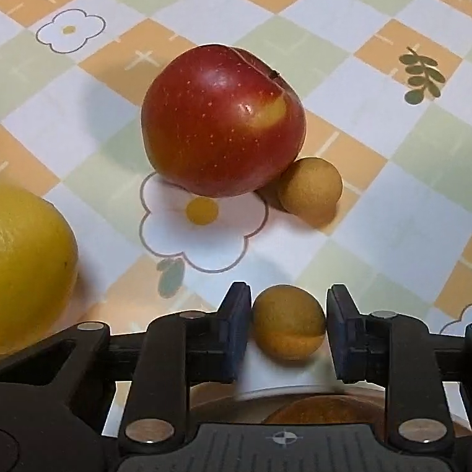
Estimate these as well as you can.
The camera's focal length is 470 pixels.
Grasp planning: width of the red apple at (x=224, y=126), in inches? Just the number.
2.3
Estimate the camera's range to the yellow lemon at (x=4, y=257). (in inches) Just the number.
4.9
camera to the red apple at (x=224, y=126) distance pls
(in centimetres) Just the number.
15.6
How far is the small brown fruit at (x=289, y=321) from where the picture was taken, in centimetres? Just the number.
14.6
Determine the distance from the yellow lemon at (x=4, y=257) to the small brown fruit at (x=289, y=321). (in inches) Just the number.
3.7
